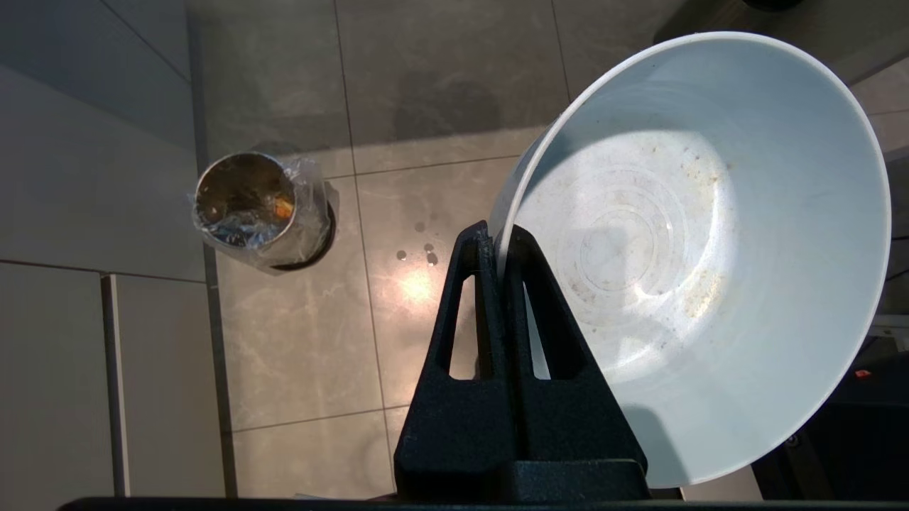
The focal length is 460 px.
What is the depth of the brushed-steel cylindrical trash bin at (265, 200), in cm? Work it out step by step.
True size ≈ 21.7 cm
Edges: (256, 266), (272, 157)
Apparent size = √((272 - 256)² + (266 - 157)²) = 110 px
Distance from the camera = focal length × true size / apparent size = 460 × 21.7 / 110 = 90.7 cm
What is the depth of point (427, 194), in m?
1.193
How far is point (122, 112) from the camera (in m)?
0.801
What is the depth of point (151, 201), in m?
0.865
